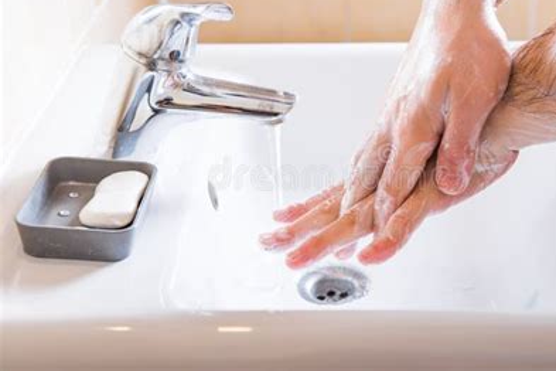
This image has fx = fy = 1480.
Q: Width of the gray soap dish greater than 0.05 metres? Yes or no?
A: Yes
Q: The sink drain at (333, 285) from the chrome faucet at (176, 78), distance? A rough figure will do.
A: Approximately 0.2 metres
